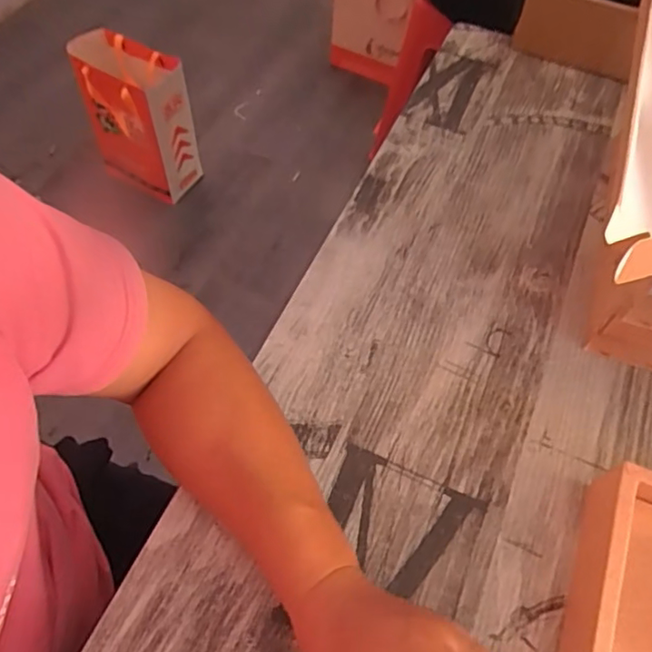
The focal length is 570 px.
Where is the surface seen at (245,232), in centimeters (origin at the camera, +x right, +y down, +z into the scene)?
(-22.2, -26.0, 156.6)

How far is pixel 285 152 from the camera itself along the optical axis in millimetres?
1677

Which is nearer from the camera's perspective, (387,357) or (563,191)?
(387,357)

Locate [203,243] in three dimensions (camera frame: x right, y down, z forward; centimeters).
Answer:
(-34.1, -23.0, 158.4)

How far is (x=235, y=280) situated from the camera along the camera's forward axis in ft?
4.81

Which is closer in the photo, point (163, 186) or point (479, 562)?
point (479, 562)

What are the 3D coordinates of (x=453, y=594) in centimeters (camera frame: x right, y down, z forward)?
(8.9, 18.7, 39.6)

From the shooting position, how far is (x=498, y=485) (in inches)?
17.25

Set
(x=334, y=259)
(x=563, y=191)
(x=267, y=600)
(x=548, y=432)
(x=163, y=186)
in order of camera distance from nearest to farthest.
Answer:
(x=267, y=600)
(x=548, y=432)
(x=334, y=259)
(x=563, y=191)
(x=163, y=186)

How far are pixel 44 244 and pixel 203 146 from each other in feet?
5.22

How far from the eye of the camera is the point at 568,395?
0.48m

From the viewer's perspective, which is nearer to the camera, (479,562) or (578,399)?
(479,562)

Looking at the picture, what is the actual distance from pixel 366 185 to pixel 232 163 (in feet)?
3.96

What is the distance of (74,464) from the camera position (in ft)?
1.99

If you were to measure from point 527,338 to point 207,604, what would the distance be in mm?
341

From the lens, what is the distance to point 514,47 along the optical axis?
75.1cm

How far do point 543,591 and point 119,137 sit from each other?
144.6cm

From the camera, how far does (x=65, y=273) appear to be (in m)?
0.31

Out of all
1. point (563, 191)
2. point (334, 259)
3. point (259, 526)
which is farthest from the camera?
point (563, 191)

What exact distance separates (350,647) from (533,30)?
0.75m

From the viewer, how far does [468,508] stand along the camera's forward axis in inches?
16.84

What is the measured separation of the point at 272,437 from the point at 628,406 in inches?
12.08

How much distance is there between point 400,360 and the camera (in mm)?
491
